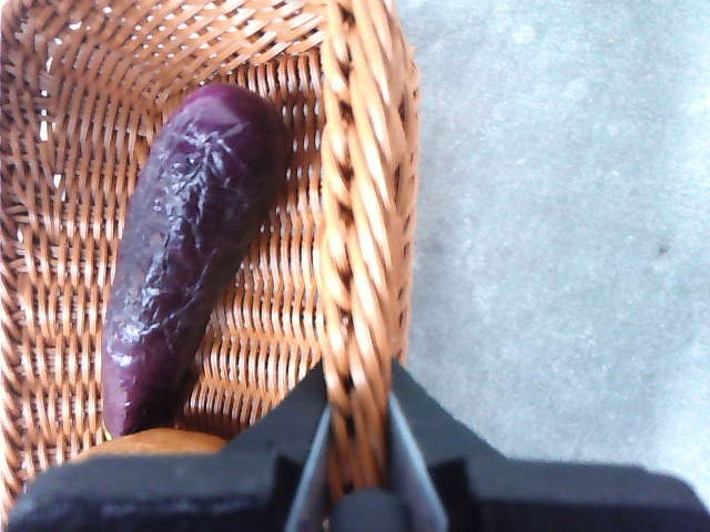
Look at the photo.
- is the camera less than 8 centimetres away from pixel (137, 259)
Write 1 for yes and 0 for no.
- 0
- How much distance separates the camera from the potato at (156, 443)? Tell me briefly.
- The potato at (156, 443) sits about 19.0 centimetres away.
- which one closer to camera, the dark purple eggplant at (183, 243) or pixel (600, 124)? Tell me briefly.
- Looks like the dark purple eggplant at (183, 243).
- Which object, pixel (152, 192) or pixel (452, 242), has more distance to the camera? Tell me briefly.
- Looks like pixel (452, 242).
